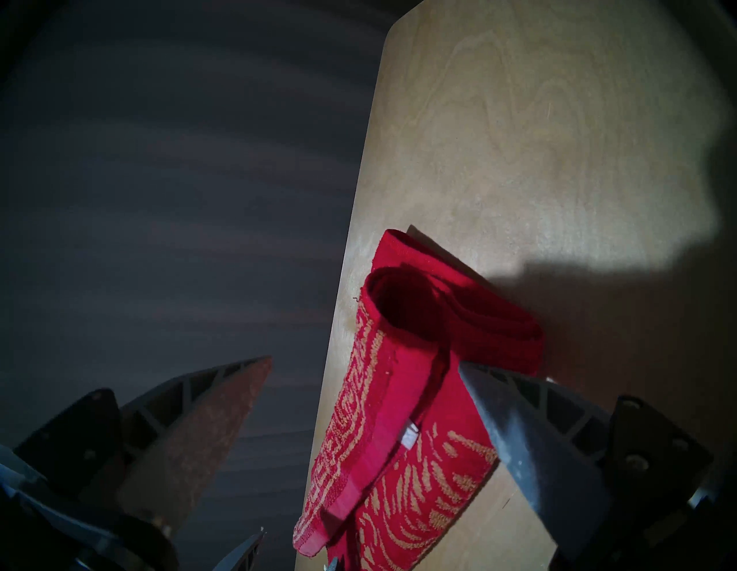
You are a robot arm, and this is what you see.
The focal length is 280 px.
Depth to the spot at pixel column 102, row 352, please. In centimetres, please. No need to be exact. Somewhere near 69 cm.
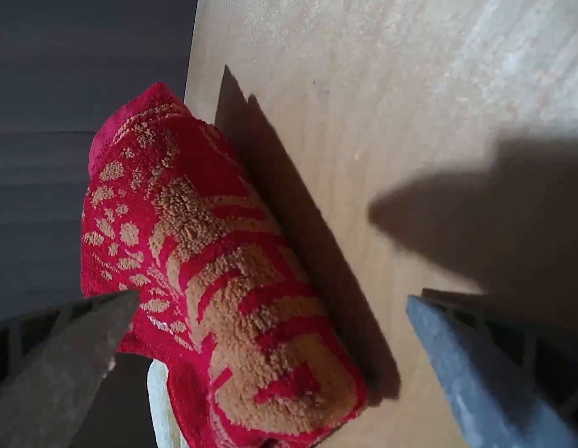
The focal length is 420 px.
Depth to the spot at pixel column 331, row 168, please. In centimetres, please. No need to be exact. Somewhere near 16 cm.
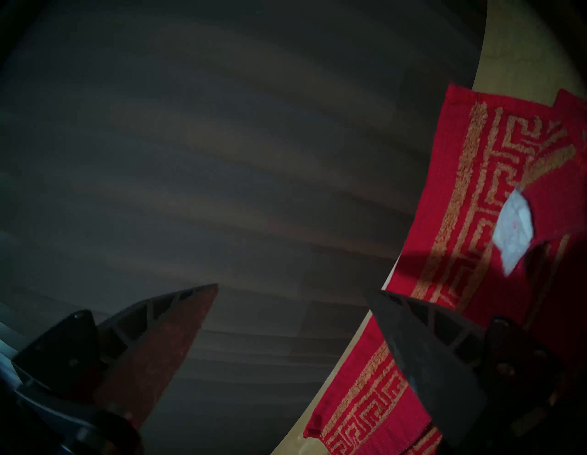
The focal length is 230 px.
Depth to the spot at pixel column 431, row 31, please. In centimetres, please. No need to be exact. Somewhere near 57 cm.
